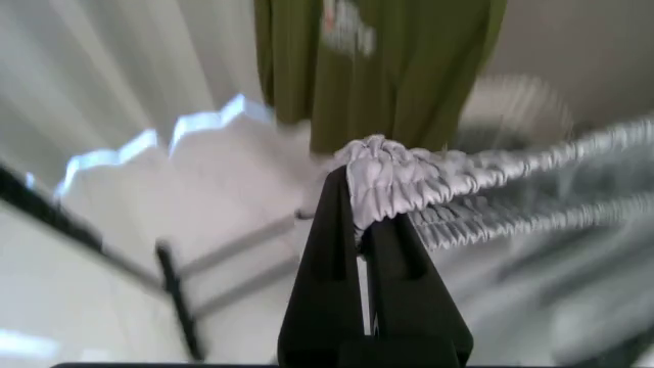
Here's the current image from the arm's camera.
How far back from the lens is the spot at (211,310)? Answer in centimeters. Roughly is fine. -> 100 centimeters
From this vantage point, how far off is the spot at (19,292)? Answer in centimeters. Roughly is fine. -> 100 centimeters
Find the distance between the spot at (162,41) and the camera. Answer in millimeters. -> 1062 millimeters
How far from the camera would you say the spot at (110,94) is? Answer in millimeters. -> 1107 millimeters
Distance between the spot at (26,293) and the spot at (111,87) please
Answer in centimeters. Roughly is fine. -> 69 centimeters
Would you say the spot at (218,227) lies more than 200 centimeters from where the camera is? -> no
